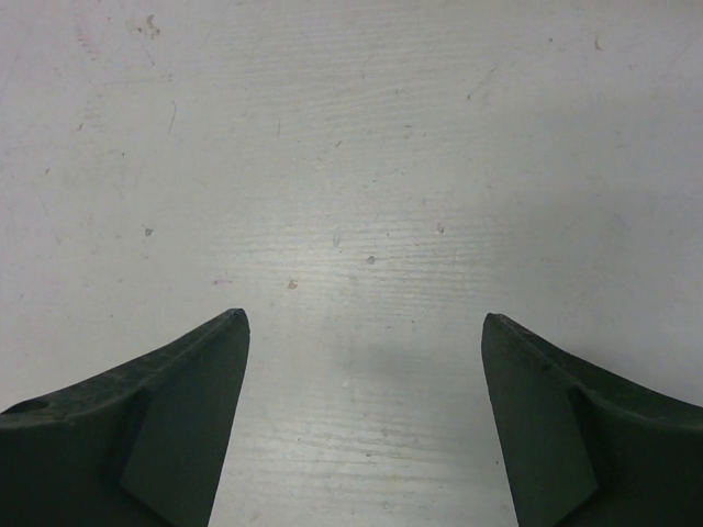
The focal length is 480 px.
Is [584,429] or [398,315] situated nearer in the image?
[584,429]

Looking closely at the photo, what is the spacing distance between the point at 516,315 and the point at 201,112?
0.672ft

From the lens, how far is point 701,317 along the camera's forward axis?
0.198 meters

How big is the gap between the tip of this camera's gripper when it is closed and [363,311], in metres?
0.088

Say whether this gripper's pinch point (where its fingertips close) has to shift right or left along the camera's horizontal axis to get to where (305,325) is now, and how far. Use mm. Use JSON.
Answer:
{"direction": "left", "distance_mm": 27}

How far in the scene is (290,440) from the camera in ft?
0.783

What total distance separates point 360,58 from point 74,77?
186 mm

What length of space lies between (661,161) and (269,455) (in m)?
0.234

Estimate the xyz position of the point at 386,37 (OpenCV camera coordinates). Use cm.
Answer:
(1.9, -12.0, 25.2)

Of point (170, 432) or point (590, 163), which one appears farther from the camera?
point (590, 163)

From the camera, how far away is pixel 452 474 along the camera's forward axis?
0.217m

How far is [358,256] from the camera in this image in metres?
0.241

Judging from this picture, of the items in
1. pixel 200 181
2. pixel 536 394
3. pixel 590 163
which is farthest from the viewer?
pixel 200 181

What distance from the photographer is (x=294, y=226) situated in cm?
25.2

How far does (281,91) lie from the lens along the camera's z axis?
264 mm

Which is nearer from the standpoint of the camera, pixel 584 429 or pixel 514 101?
pixel 584 429

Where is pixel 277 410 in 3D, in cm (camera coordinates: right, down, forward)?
(-3.7, 7.4, 24.3)

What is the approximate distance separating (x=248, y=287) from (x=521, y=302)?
0.138 m

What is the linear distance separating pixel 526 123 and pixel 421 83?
5.7cm

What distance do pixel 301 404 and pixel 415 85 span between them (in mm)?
173

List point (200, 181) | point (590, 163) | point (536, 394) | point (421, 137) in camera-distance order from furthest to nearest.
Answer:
point (200, 181) > point (421, 137) > point (590, 163) > point (536, 394)

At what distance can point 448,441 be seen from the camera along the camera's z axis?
21.9 cm

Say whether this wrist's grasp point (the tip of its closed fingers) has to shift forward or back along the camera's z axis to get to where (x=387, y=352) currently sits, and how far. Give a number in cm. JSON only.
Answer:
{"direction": "forward", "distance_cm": 8.2}

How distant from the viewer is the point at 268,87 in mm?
266

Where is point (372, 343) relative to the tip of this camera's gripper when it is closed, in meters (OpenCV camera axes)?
(0.007, 0.021, 0.085)

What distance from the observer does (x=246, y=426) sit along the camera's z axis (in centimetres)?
24.6

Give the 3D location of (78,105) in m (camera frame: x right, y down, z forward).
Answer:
(-0.169, -0.097, 0.300)
